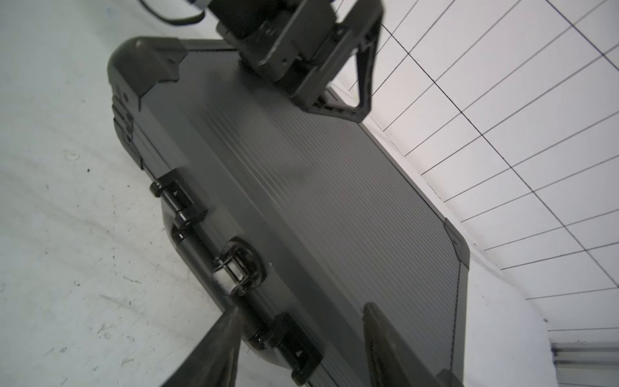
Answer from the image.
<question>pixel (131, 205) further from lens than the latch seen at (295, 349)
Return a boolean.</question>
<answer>True</answer>
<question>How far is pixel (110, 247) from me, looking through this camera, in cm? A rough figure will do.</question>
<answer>17 centimeters</answer>
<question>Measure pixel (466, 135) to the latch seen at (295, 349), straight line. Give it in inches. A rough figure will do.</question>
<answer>20 inches</answer>
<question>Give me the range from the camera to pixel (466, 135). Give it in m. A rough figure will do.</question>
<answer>0.44 meters</answer>
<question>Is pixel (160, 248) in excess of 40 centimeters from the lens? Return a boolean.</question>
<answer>False</answer>
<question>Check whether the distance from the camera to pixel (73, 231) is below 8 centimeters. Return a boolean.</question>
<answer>False</answer>
